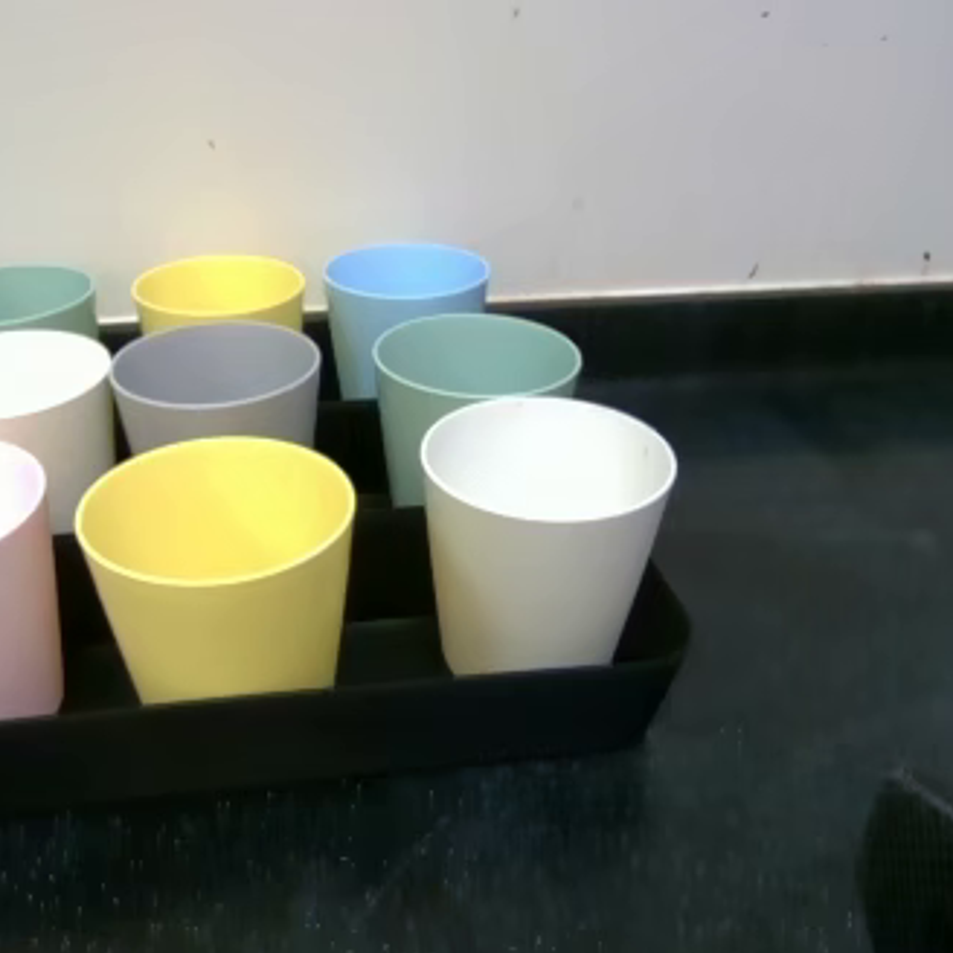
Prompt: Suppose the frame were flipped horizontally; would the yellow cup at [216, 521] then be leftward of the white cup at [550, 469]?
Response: no

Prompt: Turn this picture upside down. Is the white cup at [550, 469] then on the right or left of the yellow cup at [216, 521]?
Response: left

